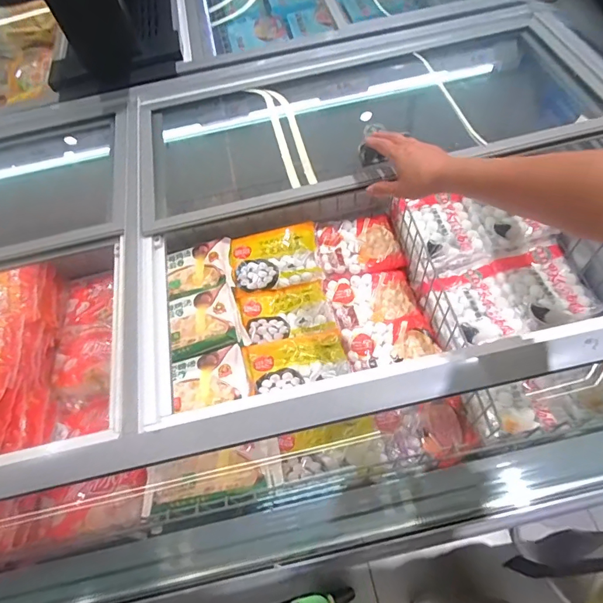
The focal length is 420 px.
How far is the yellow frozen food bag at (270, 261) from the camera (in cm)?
104.3
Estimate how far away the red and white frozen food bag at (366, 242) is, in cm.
107.5
